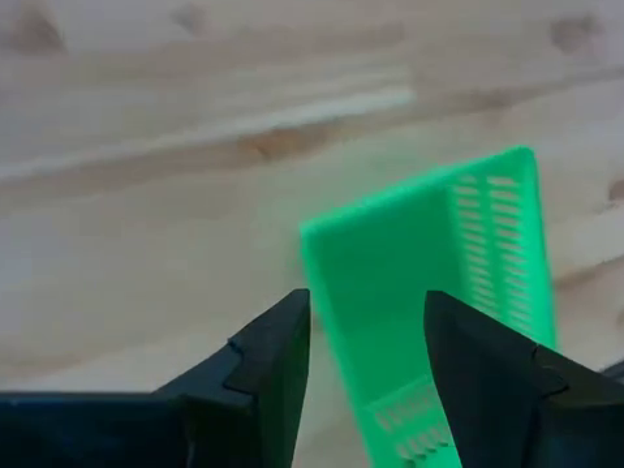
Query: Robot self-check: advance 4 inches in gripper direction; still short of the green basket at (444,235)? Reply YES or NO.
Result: YES
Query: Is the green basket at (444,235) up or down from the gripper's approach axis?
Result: down
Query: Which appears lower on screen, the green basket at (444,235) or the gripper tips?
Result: the gripper tips
